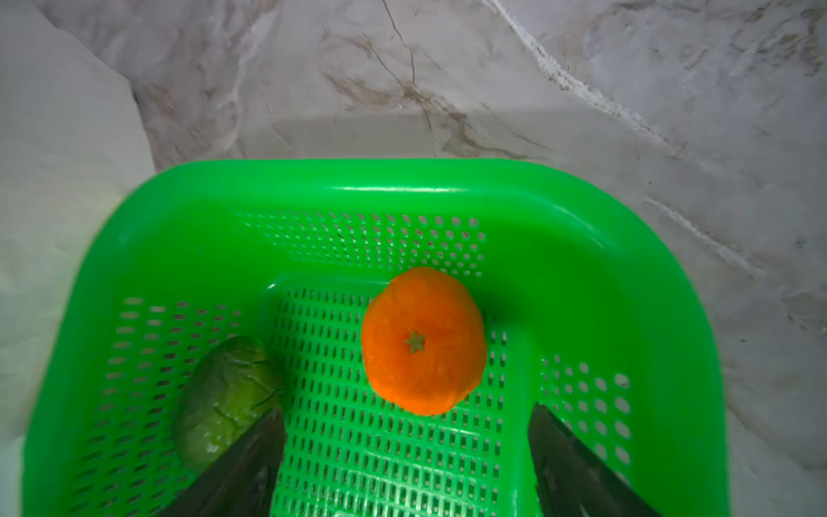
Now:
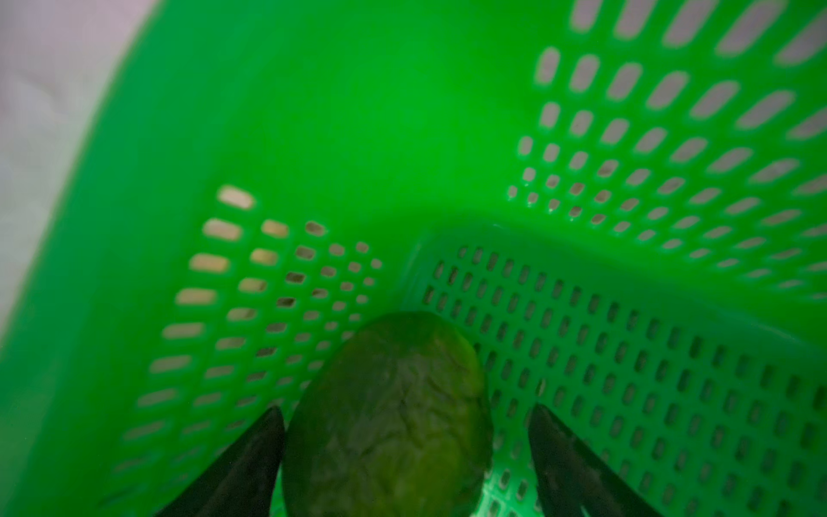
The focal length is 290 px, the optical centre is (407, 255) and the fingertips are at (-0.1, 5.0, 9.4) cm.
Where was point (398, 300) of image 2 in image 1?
[254, 329]
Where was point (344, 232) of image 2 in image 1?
[205, 301]
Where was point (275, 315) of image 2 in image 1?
[167, 350]
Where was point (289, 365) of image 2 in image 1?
[184, 377]
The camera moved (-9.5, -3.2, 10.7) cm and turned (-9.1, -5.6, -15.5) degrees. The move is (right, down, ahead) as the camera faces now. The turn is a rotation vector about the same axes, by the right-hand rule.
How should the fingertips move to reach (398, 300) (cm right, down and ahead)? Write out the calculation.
Same point in image 1: (254, 329)
Lens distortion: small
Corrected for the turn = (254, 329) rotated by (9.1, 5.6, 15.5) degrees = (283, 243)
Parallax in x = 283 - 398 = -115 px
Pixels from centre = 283 - 407 = -124 px
Depth = (focal length * move right - pixels from centre * move ahead) / parallax = (290 * (-9.5) - (-124) * 10.7) / (-115) = (-2755 - (-1326.8)) / (-115) = -1428.2 / (-115) = 12.4 cm
Right of the camera = (x - centre x) * depth / focal length = (398 - 407) * 12.4 / 290 = -0.4 cm
Down from the camera = (y - centre y) * depth / focal length = (300 - 255) * 12.4 / 290 = 1.9 cm
Offset = (right, down, depth) - fingertips = (-0.4, 1.9, 12.4) - (-0.1, 5.0, 9.4) = (-0.3, -3.1, 3.0) cm
Between the fingers? no
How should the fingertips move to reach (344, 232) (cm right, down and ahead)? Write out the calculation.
Same point in image 1: (205, 301)
Lens distortion: small
Corrected for the turn = (205, 301) rotated by (9.1, 5.6, 15.5) degrees = (245, 205)
Parallax in x = 245 - 344 = -99 px
Pixels from centre = 245 - 407 = -162 px
Depth = (focal length * move right - pixels from centre * move ahead) / parallax = (290 * (-9.5) - (-162) * 10.7) / (-99) = (-2755 - (-1733.4)) / (-99) = -1021.6 / (-99) = 10.3 cm
Right of the camera = (x - centre x) * depth / focal length = (344 - 407) * 10.3 / 290 = -2.2 cm
Down from the camera = (y - centre y) * depth / focal length = (232 - 255) * 10.3 / 290 = -0.8 cm
Offset = (right, down, depth) - fingertips = (-2.2, -0.8, 10.3) - (-0.1, 5.0, 9.4) = (-2.1, -5.8, 0.9) cm
Between the fingers? no
